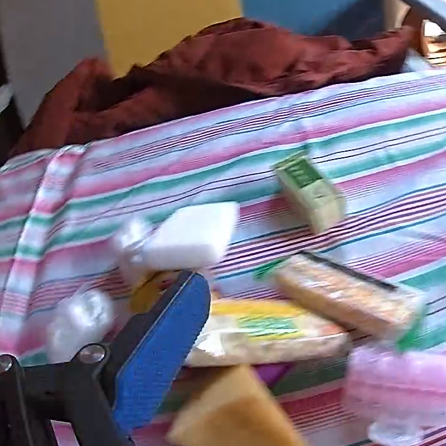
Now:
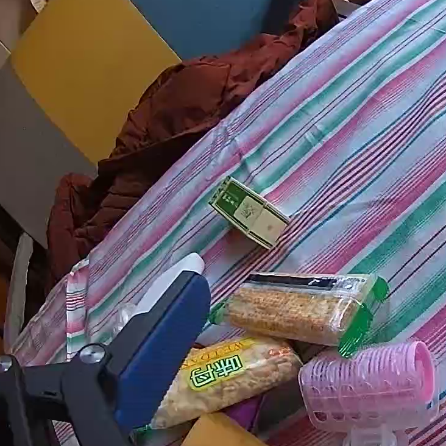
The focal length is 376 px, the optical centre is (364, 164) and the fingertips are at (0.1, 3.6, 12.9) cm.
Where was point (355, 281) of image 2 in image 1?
[417, 293]
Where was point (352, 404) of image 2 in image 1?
[392, 393]
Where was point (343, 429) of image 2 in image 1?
[369, 414]
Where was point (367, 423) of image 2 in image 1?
[397, 413]
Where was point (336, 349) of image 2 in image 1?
[386, 343]
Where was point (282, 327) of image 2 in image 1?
[342, 308]
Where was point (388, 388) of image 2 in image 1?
[433, 386]
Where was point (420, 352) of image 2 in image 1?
out of view
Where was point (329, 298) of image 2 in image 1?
[392, 299]
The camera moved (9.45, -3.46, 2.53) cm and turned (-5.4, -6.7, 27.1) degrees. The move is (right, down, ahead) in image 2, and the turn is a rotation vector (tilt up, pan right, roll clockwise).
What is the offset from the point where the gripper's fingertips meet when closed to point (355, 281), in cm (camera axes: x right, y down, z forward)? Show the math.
Same point in image 1: (417, 293)
Lens distortion: small
With the camera's turn undone = (417, 293) rotated by (5.4, 6.7, -27.1) degrees = (505, 211)
Disparity in x = 505 - 355 = 150 px
Pixels from centre = 505 - 364 = 141 px
Depth = (focal length × move right - pixels from centre × move ahead) / disparity = (376 × 9.45 - 141 × 2.53) / 150 = (3553.2 - 356.73) / 150 = 3196.47 / 150 = 21.3 cm
Right of the camera ≈ -0.5 cm
Down from the camera ≈ 6.8 cm
Offset = (right, down, depth) - fingertips = (-0.5, 6.8, 21.3) - (0.1, 3.6, 12.9) = (-0.6, 3.2, 8.4) cm
Between the fingers? no
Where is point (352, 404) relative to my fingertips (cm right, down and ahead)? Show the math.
Same point in image 1: (392, 393)
Lens distortion: too large to triangulate
Estimated depth ≈ 15.7 cm
Right of the camera ≈ -0.6 cm
Down from the camera ≈ 11.8 cm
Offset = (right, down, depth) - fingertips = (-0.6, 11.8, 15.7) - (0.1, 3.6, 12.9) = (-0.7, 8.2, 2.8) cm
Between the fingers? no
